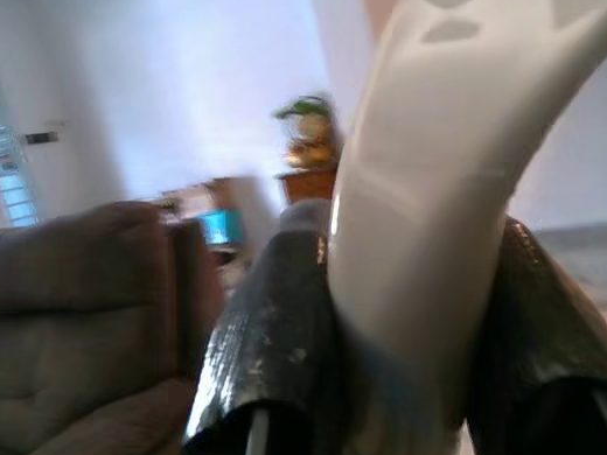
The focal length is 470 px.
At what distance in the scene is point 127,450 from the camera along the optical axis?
0.891 m

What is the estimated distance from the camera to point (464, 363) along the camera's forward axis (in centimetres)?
6.6

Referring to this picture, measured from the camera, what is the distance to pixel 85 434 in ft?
2.995

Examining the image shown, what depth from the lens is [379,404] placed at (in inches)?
2.61

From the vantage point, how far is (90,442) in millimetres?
892

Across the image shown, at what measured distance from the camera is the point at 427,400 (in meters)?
0.066

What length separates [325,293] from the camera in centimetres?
6.2

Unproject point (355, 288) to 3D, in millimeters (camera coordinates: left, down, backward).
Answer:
(-7, 8, -61)

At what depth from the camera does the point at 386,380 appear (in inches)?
2.54

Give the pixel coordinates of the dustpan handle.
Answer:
[459, 148]
